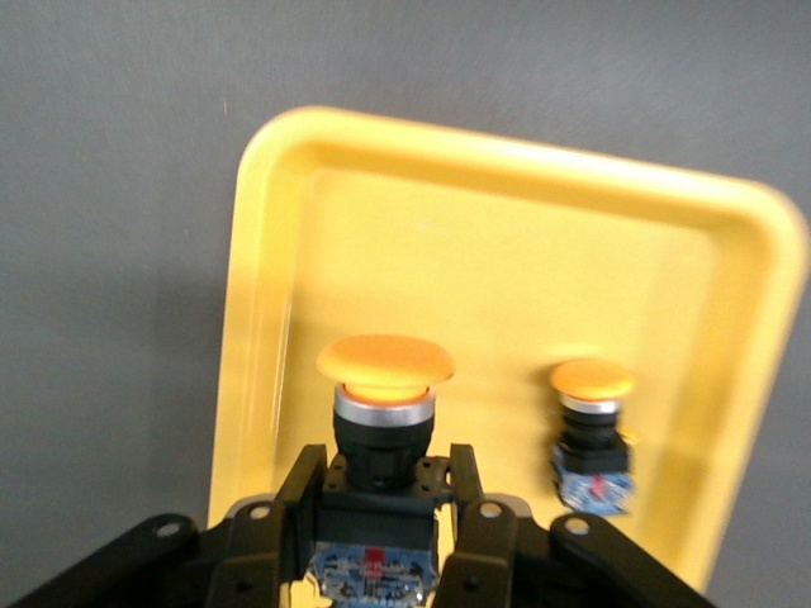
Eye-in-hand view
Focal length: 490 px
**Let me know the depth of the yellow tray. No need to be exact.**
About 26 centimetres

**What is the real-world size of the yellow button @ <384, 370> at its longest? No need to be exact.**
About 4 centimetres

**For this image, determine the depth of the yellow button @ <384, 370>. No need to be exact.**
About 13 centimetres

